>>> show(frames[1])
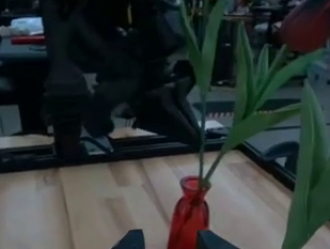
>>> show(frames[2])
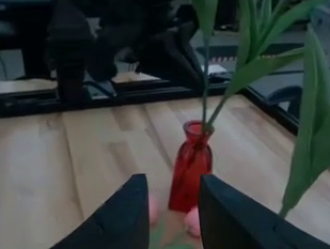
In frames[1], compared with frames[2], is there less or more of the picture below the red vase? less
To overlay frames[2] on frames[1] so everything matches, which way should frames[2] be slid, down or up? down
